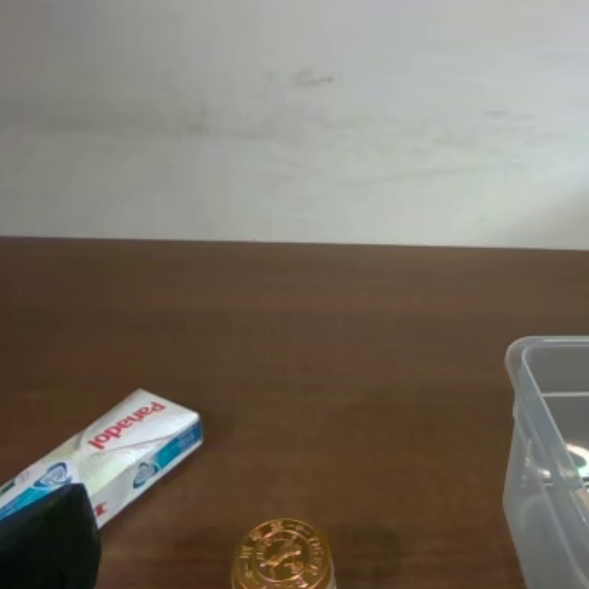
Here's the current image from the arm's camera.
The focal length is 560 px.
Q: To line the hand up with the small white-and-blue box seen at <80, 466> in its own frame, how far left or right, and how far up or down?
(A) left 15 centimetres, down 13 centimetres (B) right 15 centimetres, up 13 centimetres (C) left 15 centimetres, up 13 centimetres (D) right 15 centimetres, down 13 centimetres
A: (A)
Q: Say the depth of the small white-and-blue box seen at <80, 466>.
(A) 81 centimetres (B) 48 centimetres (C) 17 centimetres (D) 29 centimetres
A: (D)
